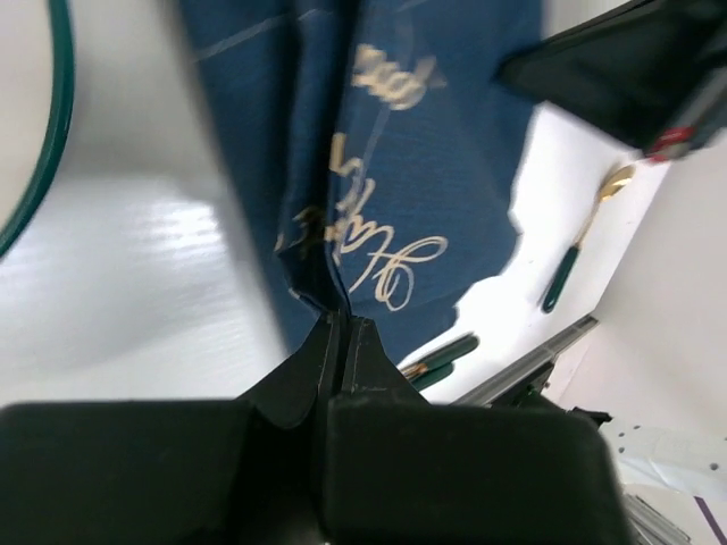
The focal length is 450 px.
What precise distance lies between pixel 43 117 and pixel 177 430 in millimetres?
131

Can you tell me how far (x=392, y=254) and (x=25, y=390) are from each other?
15.4 cm

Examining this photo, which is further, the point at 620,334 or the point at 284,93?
the point at 620,334

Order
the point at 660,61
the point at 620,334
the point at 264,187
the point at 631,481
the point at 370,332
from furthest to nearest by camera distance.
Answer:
the point at 620,334 → the point at 631,481 → the point at 660,61 → the point at 264,187 → the point at 370,332

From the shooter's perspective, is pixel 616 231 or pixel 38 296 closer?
pixel 38 296

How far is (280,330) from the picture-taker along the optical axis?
235 millimetres

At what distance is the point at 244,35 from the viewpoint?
0.465 ft

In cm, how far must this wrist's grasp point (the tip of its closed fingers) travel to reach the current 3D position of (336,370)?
5.3

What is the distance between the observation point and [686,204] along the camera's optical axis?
0.696 meters

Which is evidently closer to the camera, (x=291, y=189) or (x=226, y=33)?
(x=226, y=33)

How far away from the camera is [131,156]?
144 millimetres

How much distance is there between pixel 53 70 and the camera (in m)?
0.120

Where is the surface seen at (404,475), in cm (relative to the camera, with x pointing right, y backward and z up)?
(0.3, -3.1, -1.4)

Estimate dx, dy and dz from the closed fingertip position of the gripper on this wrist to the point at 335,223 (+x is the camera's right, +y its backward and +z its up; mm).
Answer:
(-4, -18, 37)

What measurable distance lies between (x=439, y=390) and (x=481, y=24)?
32.6 centimetres

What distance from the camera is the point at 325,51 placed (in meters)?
0.152

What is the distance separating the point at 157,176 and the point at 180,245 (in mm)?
29

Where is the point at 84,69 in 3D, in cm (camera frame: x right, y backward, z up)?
(-7.9, -12.5, 5.9)

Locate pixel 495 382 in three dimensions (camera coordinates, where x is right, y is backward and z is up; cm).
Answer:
(16.6, -56.0, -13.3)

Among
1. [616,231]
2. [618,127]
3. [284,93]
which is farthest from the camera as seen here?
[616,231]

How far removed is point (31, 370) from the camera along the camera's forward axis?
15.6cm

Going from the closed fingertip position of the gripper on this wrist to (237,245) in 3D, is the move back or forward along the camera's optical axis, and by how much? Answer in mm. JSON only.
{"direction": "forward", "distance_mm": 41}

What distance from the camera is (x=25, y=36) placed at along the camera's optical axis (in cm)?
11.3

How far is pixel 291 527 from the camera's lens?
0.208 ft

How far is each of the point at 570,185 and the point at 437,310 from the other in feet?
0.662

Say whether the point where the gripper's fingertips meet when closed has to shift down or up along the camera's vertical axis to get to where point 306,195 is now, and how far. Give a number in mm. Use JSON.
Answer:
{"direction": "up", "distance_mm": 47}

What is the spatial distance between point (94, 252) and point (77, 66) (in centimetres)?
5.9
